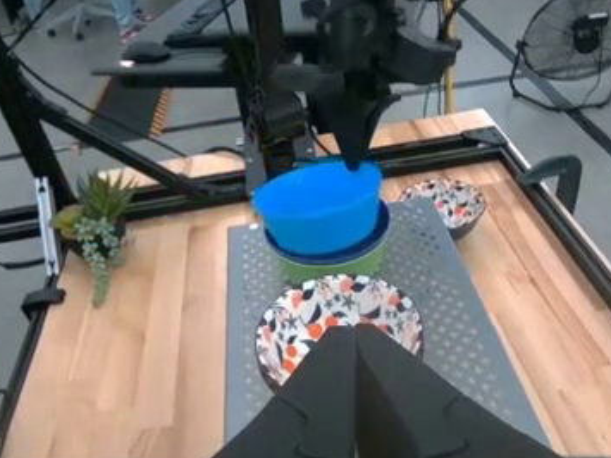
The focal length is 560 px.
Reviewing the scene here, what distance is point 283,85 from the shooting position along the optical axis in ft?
1.534

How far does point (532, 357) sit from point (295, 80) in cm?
40.7

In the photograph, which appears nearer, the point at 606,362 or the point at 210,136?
the point at 606,362

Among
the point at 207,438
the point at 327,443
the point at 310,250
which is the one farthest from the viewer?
the point at 207,438

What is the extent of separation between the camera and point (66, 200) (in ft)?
2.884

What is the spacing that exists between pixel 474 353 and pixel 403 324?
0.271 ft

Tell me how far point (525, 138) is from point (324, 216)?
94.51 inches

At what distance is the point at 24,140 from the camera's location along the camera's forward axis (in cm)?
81.7

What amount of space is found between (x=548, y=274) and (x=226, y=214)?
0.494 metres

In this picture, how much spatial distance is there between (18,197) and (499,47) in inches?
112.56

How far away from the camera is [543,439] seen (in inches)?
15.09

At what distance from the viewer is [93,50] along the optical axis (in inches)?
168.53

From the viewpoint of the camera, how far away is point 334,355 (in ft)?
0.290

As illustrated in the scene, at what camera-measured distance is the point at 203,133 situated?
3042 mm

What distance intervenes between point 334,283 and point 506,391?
154 millimetres

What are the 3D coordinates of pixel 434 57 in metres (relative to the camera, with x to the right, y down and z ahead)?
(0.107, -0.142, 0.471)

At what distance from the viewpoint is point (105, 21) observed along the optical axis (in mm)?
4843

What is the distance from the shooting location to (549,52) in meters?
2.719

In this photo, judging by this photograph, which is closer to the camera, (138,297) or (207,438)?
(207,438)

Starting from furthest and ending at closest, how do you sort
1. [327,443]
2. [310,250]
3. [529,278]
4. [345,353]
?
[529,278]
[310,250]
[345,353]
[327,443]

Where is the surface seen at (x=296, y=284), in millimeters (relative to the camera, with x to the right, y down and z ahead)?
(-8, 51, 505)

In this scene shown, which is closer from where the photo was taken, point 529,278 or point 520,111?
point 529,278

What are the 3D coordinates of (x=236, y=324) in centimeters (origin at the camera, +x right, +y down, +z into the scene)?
(-6.3, 8.8, 50.9)
